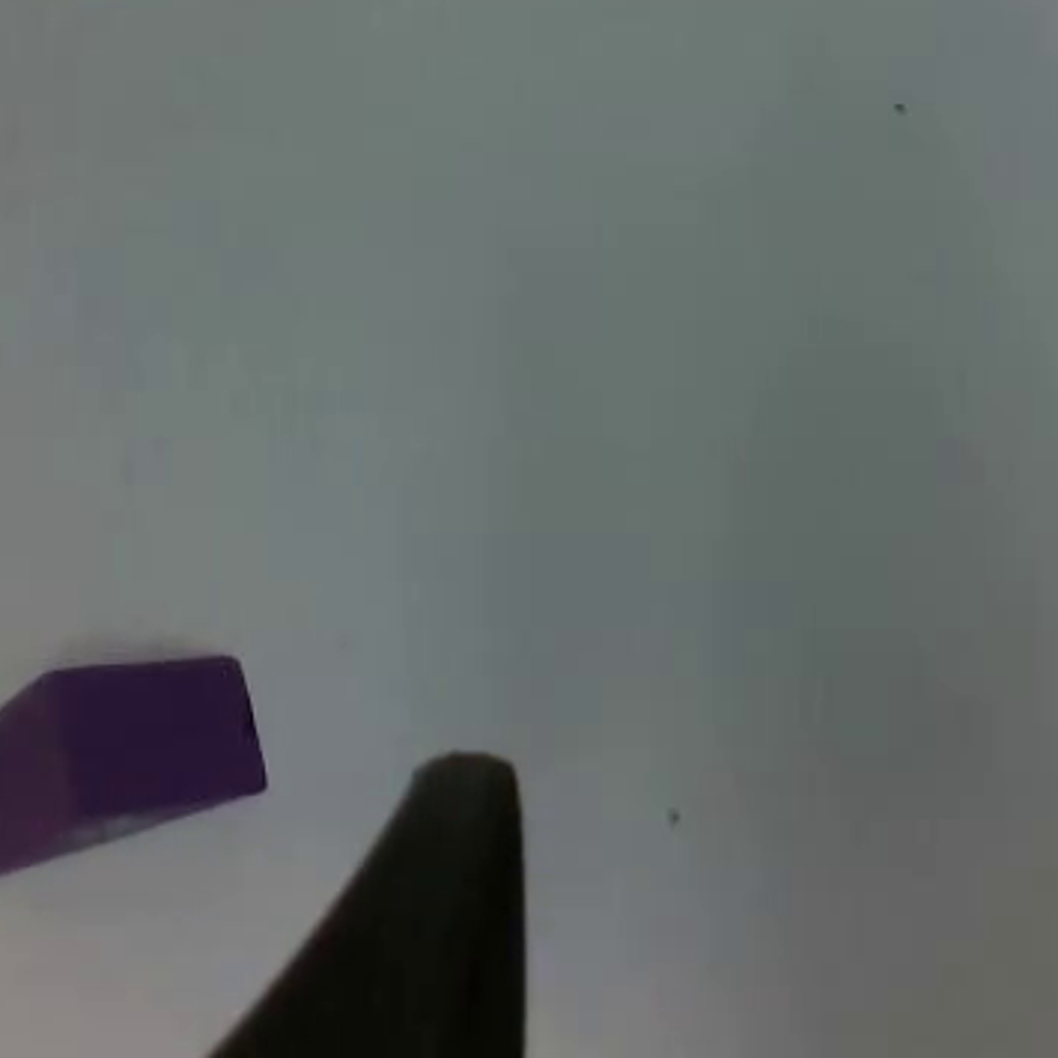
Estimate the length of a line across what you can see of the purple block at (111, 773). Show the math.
Real span ≈ 3.3 cm
Edge pixels: (79, 669), (130, 831)
Apparent span = √((130 − 79)² + (831 − 669)²) = 170 px
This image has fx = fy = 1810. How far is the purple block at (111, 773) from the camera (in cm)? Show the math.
Distance from the camera = focal length × real span / apparent span = 1810 × 3.3 / 170 = 35.1 cm
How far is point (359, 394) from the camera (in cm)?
40.3
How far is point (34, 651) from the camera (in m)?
0.384
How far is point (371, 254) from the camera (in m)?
0.416
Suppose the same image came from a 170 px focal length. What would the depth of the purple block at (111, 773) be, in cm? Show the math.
Distance from the camera = focal length × real span / apparent span = 170 × 3.3 / 170 = 3.3 cm
